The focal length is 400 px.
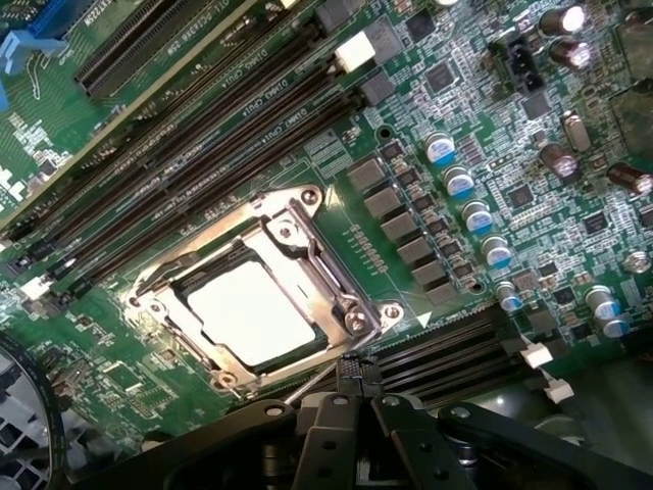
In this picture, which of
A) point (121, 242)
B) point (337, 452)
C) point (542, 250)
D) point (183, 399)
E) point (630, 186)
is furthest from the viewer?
point (183, 399)

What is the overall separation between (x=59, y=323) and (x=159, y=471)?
0.145 meters

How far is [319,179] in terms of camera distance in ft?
0.440

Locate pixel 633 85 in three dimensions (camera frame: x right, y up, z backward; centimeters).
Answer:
(8.3, 4.5, -10.8)

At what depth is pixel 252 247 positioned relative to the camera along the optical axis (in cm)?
14.1

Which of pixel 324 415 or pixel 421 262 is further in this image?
pixel 421 262

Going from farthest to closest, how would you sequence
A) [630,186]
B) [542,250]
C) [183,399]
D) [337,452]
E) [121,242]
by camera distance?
[183,399]
[121,242]
[542,250]
[630,186]
[337,452]

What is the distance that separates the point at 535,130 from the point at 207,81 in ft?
0.327

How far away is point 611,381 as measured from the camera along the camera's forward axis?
15.2cm

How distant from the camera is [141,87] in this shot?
0.127m

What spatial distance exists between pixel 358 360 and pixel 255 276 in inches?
1.90

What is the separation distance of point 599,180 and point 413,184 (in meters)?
0.056

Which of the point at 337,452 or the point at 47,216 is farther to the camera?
the point at 47,216

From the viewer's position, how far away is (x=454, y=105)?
0.384ft

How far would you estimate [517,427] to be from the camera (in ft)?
0.301

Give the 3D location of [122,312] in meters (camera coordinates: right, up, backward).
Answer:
(-0.091, -0.028, -0.178)

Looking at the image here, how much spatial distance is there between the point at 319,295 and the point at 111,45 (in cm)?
10.1

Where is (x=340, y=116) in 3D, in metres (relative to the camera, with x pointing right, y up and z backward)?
(0.004, 0.039, -0.118)

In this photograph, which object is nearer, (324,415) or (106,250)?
(324,415)

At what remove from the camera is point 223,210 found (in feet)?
0.472

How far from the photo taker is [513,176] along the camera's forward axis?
125mm

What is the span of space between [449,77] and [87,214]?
0.447ft

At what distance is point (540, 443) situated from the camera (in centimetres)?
8.4
